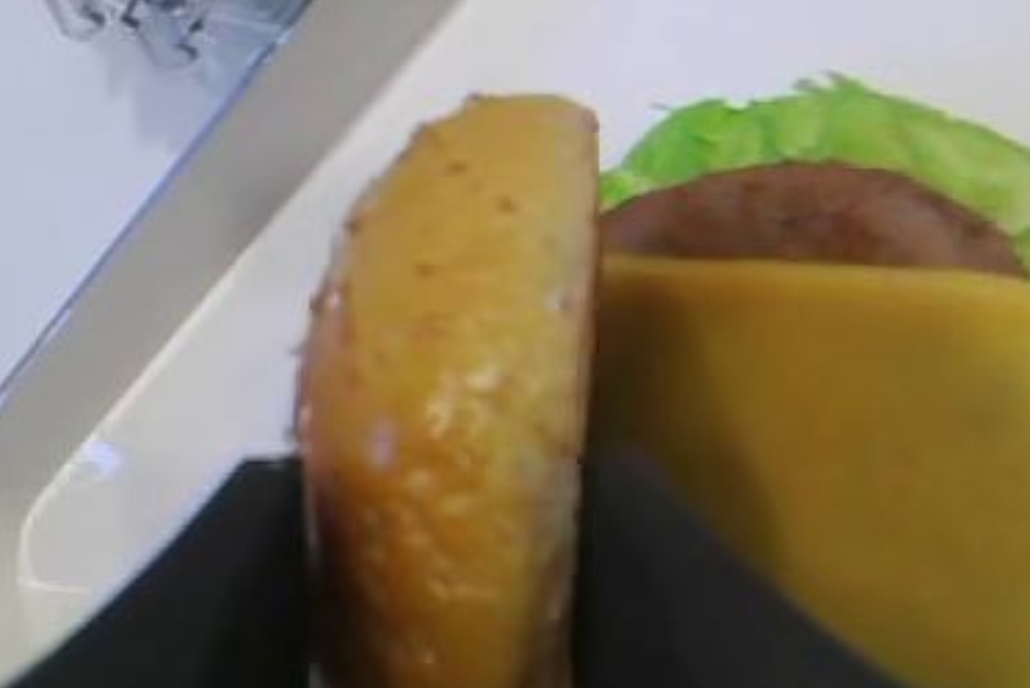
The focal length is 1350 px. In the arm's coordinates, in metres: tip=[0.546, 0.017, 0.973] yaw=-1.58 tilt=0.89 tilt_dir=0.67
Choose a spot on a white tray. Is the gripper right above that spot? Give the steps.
White tray: pixel (12, 551)
Going straight down, the gripper lands at: (436, 603)
Error right in the image ≈ -0.226 m
Error up in the image ≈ 0.026 m
Image right, in the arm's axes = (cos(yaw), sin(yaw)) = (cos(-1.58), sin(-1.58)) = (-0.009, -1.000)
Image up, in the arm's axes = (-sin(yaw), cos(yaw)) = (1.000, -0.009)
Move = error right × image right + error up × image up = -0.226 × (-0.009, -1.000) + 0.026 × (1.000, -0.009) = (0.028, 0.226) m
Target = tip + move = (0.546, 0.017) + (0.028, 0.226) = (0.574, 0.243) m
Length of the move = √(0.028² + 0.226²) = 0.228 m
Lined up (within 0.02 m)? 0.228 ≥ 0.02, so no
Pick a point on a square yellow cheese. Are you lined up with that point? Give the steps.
Square yellow cheese: pixel (893, 479)
Going straight down, the gripper lands at: (436, 603)
Error right in the image ≈ 0.021 m
Error up in the image ≈ 0.015 m
Image right, in the arm's axes = (cos(yaw), sin(yaw)) = (cos(-1.58), sin(-1.58)) = (-0.009, -1.000)
Image up, in the arm's axes = (-sin(yaw), cos(yaw)) = (1.000, -0.009)
Move = error right × image right + error up × image up = 0.021 × (-0.009, -1.000) + 0.015 × (1.000, -0.009) = (0.015, -0.021) m
Target = tip + move = (0.546, 0.017) + (0.015, -0.021) = (0.561, -0.004) m
Length of the move = √(0.015² + (-0.021)²) = 0.026 m
Lined up (within 0.02 m)? 0.026 ≥ 0.02, so no
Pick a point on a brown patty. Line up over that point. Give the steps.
Brown patty: pixel (796, 214)
Going straight down, the gripper lands at: (436, 603)
Error right in the image ≈ 0.013 m
Error up in the image ≈ 0.050 m
Image right, in the arm's axes = (cos(yaw), sin(yaw)) = (cos(-1.58), sin(-1.58)) = (-0.009, -1.000)
Image up, in the arm's axes = (-sin(yaw), cos(yaw)) = (1.000, -0.009)
Move = error right × image right + error up × image up = 0.013 × (-0.009, -1.000) + 0.050 × (1.000, -0.009) = (0.050, -0.013) m
Target = tip + move = (0.546, 0.017) + (0.050, -0.013) = (0.596, 0.004) m
Length of the move = √(0.050² + (-0.013)²) = 0.052 m
Lined up to begin with (within 0.02 m)? 0.052 ≥ 0.02, so no
